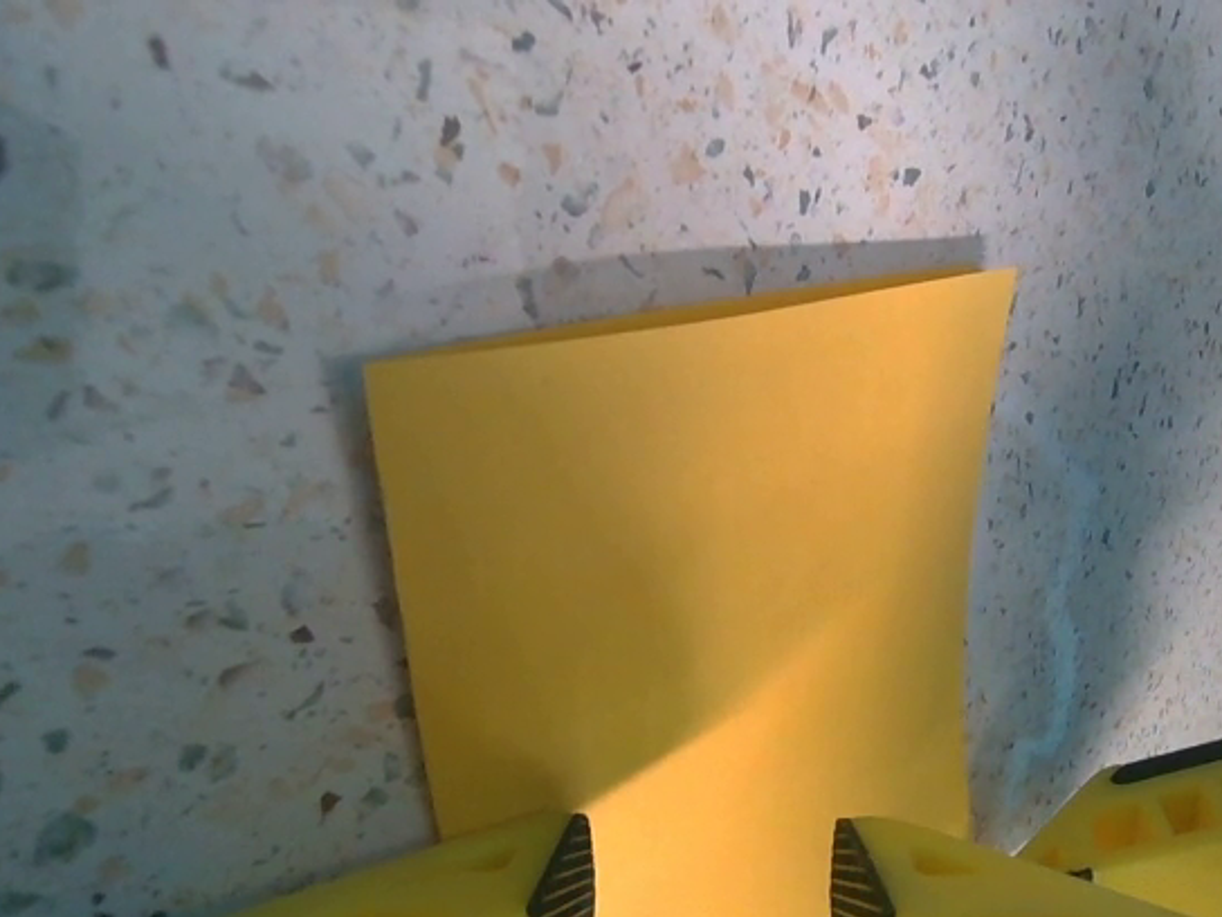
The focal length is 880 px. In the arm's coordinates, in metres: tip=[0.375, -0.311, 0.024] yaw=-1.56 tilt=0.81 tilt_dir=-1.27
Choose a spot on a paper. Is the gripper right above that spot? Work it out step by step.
Paper: at (681, 533)
Where the gripper would land: (635, 813)
Gap right in the image ≈ 0.006 m
Gap up in the image ≈ 0.033 m
Image right, in the arm's axes = (cos(yaw), sin(yaw)) = (cos(-1.56), sin(-1.56)) = (0.011, -1.000)
Image up, in the arm's axes = (-sin(yaw), cos(yaw)) = (1.000, 0.011)
Move = gap right × image right + gap up × image up = 0.006 × (0.011, -1.000) + 0.033 × (1.000, 0.011) = (0.033, -0.006) m
New position = tip + move = (0.375, -0.311) + (0.033, -0.006) = (0.408, -0.317) m
Length of the move = √(0.033² + (-0.006)²) = 0.034 m
Lined up (within 0.02 m)? 0.034 ≥ 0.02, so no
